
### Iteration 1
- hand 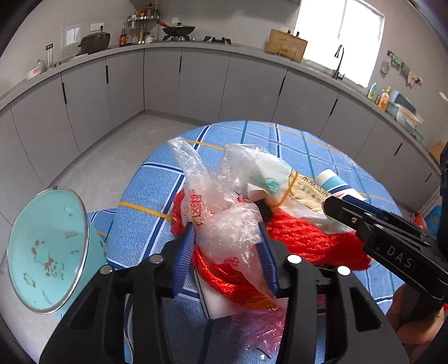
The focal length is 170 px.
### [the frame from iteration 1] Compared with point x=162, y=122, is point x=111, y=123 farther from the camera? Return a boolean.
false

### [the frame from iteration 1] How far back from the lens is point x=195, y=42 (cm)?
99


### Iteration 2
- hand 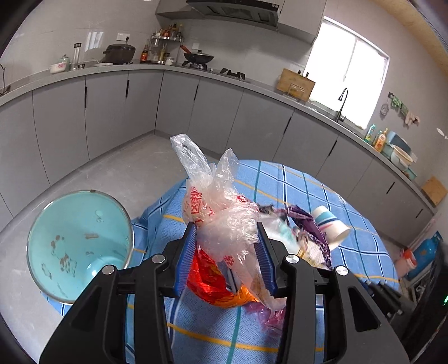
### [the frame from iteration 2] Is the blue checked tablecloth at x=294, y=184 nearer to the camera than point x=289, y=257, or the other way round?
point x=289, y=257


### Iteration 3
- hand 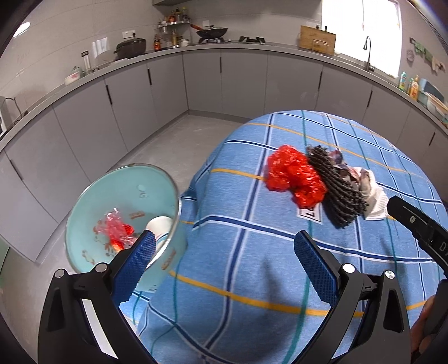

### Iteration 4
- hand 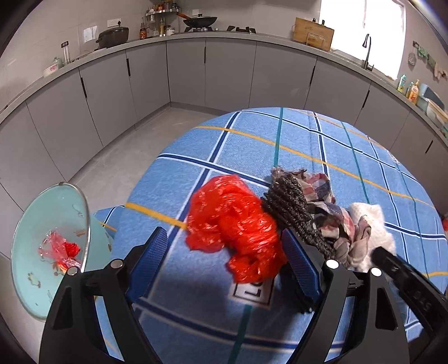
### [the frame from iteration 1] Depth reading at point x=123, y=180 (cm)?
100

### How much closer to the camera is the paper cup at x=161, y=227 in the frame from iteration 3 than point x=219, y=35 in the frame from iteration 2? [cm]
111

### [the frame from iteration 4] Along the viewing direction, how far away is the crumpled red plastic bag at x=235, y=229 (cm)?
12

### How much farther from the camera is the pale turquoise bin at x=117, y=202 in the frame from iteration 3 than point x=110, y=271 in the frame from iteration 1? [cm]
26

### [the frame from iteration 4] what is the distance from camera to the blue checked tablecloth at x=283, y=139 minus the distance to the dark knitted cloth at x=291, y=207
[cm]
12

